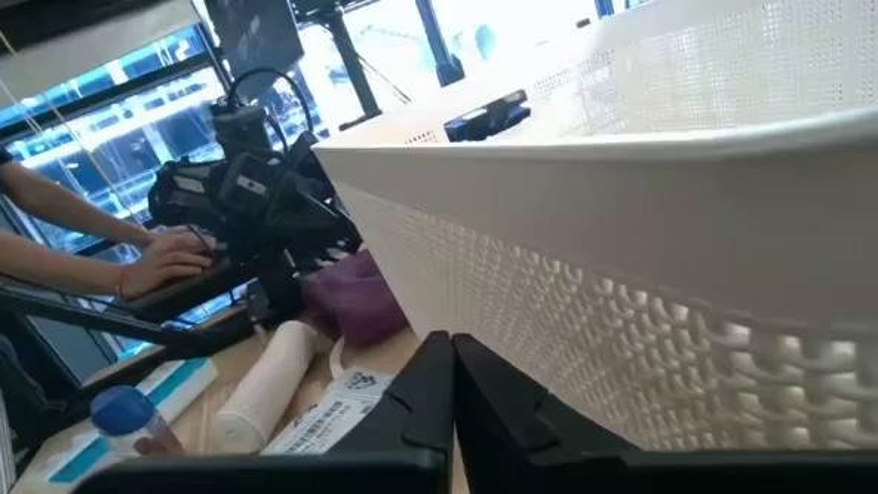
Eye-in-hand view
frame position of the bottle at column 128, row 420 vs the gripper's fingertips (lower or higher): lower
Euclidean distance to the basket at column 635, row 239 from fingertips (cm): 4.5
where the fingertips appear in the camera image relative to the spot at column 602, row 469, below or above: above
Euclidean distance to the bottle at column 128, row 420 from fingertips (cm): 40.0
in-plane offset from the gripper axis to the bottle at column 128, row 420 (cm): 25.0 left, then 20.4 down
